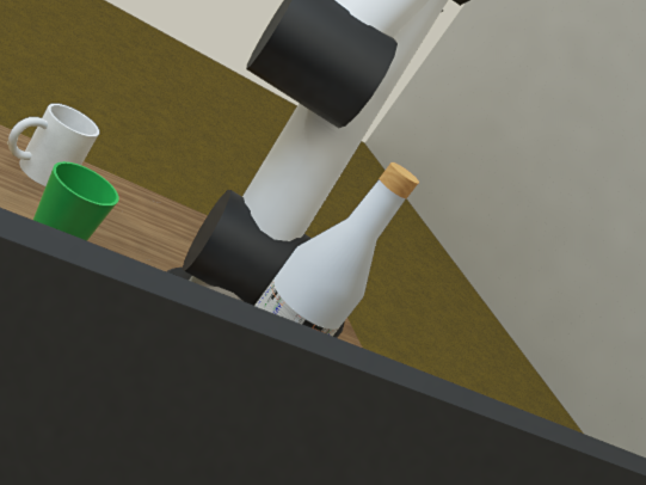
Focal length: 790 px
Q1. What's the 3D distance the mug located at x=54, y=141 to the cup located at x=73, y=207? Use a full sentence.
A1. Measured point to point, the mug located at x=54, y=141 and the cup located at x=73, y=207 are 0.188 m apart.

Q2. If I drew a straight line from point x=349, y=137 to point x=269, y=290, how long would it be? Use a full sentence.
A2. The estimated distance from point x=269, y=290 to point x=349, y=137 is 0.195 m.

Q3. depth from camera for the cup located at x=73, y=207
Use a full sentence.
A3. The range from the camera to the cup located at x=73, y=207 is 0.767 m.

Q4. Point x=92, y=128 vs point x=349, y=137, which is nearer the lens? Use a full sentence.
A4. When point x=92, y=128 and point x=349, y=137 are compared by distance to the camera, the closer is point x=349, y=137.

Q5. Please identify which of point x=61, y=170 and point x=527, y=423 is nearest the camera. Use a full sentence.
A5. Depth-wise, of point x=61, y=170 and point x=527, y=423, the nearer is point x=527, y=423.

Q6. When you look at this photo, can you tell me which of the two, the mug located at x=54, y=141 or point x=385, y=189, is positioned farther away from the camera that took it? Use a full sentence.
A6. Comparing the mug located at x=54, y=141 with point x=385, y=189, the object at greater depth is the mug located at x=54, y=141.

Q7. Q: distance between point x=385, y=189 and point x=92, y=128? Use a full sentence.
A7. In the real scene, point x=385, y=189 and point x=92, y=128 are separated by 0.451 m, point to point.

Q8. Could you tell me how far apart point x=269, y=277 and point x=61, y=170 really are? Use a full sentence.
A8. distance from point x=269, y=277 to point x=61, y=170 is roughly 0.243 m

